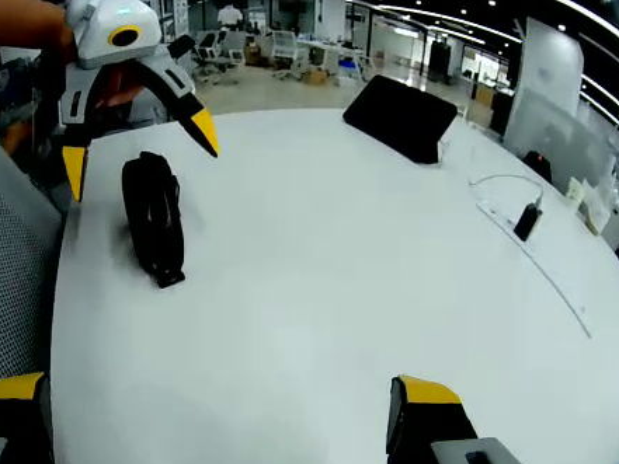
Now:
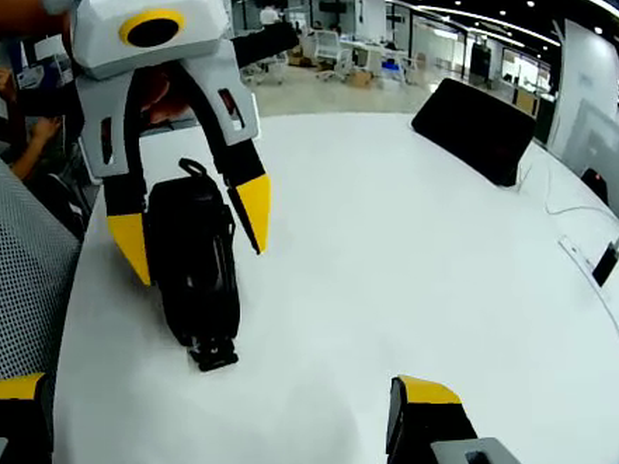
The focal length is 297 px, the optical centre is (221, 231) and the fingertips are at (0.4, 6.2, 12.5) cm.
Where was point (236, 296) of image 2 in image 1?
[182, 237]
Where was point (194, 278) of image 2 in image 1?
[152, 214]
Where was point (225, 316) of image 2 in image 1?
[175, 248]
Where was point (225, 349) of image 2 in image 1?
[175, 271]
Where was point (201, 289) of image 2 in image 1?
[158, 223]
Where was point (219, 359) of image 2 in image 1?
[171, 277]
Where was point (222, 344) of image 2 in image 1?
[173, 268]
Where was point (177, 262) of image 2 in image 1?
[141, 200]
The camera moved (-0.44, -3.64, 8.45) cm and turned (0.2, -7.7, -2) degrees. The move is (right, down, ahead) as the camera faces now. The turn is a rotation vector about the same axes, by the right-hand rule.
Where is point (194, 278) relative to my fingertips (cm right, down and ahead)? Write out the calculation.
Match in image 1: (152, 214)
Lens distortion: small
Without the rotation = (152, 214) rotated by (-0.2, 7.7, 2) degrees = (194, 214)
Shift in y = 214 − 278 = -64 px
Pixels from centre = 214 − 231 = -17 px
Depth = (focal length × move down − pixels from centre × move ahead) ÷ shift = (297 × (-3.64) − (-17) × 8.45) ÷ (-64) = (-1081.08 − (-143.65)) ÷ (-64) = -937.43 ÷ (-64) = 14.6 cm
Right of the camera = (x − centre x) × depth ÷ focal length = (194 − 221) × 14.6 ÷ 297 = -1.3 cm
Down from the camera = (y − centre y) × depth ÷ focal length = (278 − 231) × 14.6 ÷ 297 = 2.3 cm
From the fingertips = (right, down, depth) − fingertips = (-1.3, 2.3, 14.6) − (0.4, 6.2, 12.5) = (-1.7, -3.9, 2.1) cm
If I closed now, would that point be between the fingertips? no
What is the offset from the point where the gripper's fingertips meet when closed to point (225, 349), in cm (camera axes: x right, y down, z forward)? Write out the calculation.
Match in image 1: (175, 271)
Lens distortion: too large to triangulate
Depth by eye ≈ 16.8 cm
Right of the camera ≈ 0.3 cm
Down from the camera ≈ 7.1 cm
From the fingertips = (right, down, depth) − fingertips = (0.3, 7.1, 16.8) − (0.4, 6.2, 12.5) = (-0.1, 0.9, 4.3) cm
If I closed now, would that point be between the fingertips? no
